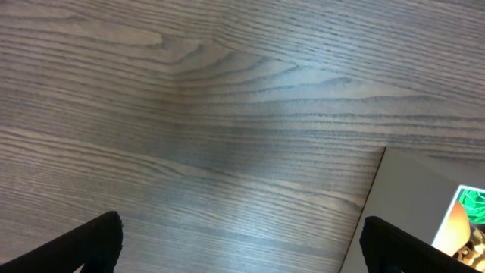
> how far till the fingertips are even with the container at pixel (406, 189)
Something like 3.9 inches.
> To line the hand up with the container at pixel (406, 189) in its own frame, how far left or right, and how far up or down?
It's 5.6 inches to the right and 2.4 inches down.
